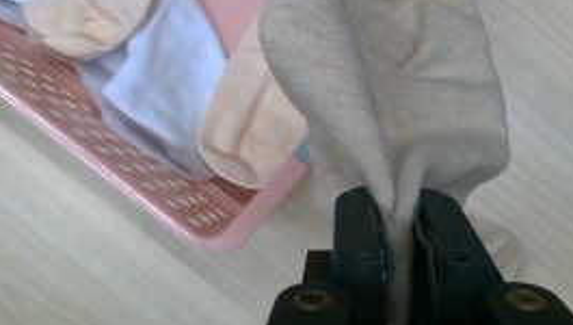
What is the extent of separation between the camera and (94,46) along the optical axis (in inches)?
11.86

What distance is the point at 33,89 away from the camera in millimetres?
273

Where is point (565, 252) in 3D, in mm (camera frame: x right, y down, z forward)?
(188, 60, 292)

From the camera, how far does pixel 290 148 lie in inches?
12.05

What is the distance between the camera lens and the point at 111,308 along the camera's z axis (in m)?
0.325

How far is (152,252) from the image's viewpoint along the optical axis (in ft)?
1.062

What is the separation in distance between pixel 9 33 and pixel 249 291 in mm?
226

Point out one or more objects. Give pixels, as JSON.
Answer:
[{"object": "beige sock", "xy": [385, 76]}]

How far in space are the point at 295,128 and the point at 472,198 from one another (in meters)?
0.126

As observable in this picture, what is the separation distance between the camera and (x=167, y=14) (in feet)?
0.989

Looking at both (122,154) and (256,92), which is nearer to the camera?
(122,154)

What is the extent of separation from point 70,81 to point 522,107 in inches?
11.70

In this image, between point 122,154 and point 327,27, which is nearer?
point 327,27

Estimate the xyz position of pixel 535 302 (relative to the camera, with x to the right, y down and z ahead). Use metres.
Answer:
(0.034, 0.019, 0.059)

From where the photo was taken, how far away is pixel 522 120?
29.9 centimetres

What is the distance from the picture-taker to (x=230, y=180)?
1.001 ft

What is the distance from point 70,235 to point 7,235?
0.041 m

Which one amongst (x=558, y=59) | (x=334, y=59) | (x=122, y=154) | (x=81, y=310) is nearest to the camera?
(x=334, y=59)
